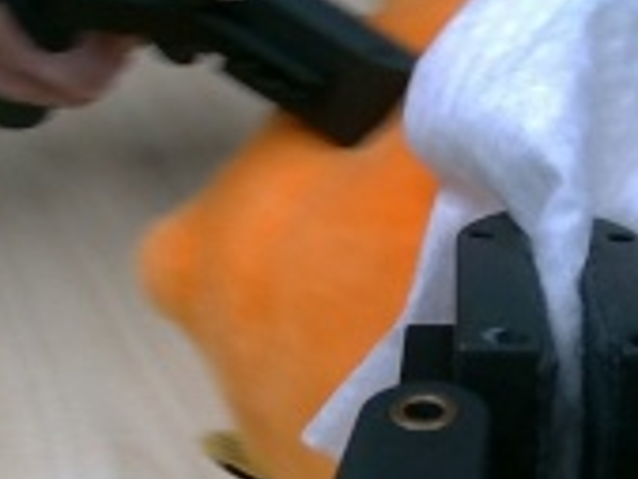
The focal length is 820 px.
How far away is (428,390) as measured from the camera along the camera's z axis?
0.229 ft

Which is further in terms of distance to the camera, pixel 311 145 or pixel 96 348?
pixel 96 348

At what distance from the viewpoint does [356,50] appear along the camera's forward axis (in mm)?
142

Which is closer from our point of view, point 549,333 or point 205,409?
point 549,333

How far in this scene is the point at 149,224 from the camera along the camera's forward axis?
260mm

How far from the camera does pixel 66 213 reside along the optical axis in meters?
0.270

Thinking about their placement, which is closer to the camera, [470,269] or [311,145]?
[470,269]

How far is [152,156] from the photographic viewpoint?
284 mm

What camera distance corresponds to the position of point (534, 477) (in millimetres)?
73

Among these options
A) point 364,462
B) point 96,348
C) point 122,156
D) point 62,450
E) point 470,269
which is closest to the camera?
point 364,462

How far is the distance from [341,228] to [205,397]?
95 mm

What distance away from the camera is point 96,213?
0.879ft

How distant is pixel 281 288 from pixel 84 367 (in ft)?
0.357

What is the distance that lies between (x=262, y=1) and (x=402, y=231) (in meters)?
0.056

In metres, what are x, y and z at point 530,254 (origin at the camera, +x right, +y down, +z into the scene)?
(0.024, 0.002, 0.090)

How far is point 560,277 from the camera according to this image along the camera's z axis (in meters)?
0.088

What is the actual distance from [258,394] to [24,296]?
0.137 metres

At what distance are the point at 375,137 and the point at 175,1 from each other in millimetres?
42

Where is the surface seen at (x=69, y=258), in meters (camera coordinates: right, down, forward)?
(-0.071, 0.005, 0.255)

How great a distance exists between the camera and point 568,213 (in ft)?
0.299

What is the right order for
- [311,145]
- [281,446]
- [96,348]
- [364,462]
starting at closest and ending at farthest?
[364,462]
[281,446]
[311,145]
[96,348]

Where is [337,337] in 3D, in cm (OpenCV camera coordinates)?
(0.3, 1.4, 12.0)
